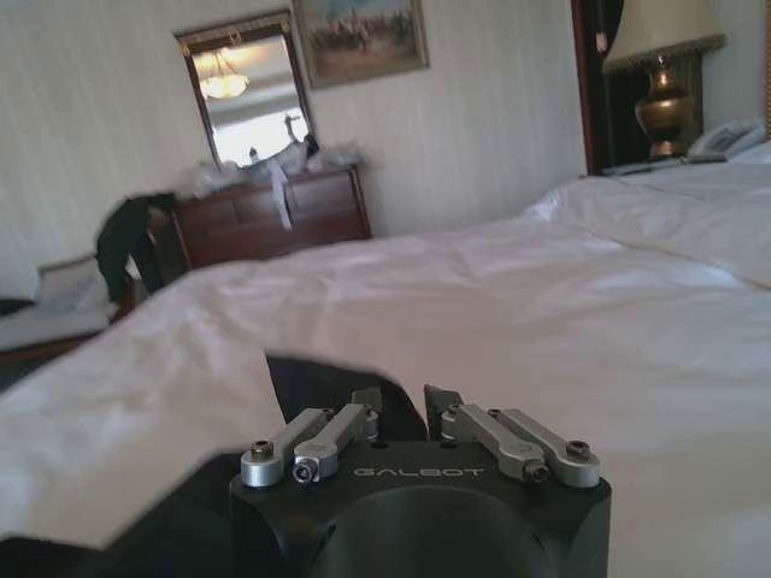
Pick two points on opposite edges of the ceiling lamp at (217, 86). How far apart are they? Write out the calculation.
Physical size ≈ 24.2 cm
Edges: (208, 96), (233, 69)
Size in pixels = sqrt((233 - 208)^2 + (96 - 69)^2) = 37 px
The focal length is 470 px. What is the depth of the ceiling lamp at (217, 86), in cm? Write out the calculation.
Depth = focal length * physical size / size in pixels = 470 * 24.2 / 37 = 307.4 cm
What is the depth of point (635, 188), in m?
1.04
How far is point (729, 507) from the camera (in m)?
0.25
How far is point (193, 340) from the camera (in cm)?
77.7
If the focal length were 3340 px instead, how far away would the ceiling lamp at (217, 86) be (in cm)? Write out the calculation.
Depth = focal length * physical size / size in pixels = 3340 * 24.2 / 37 = 2184.5 cm
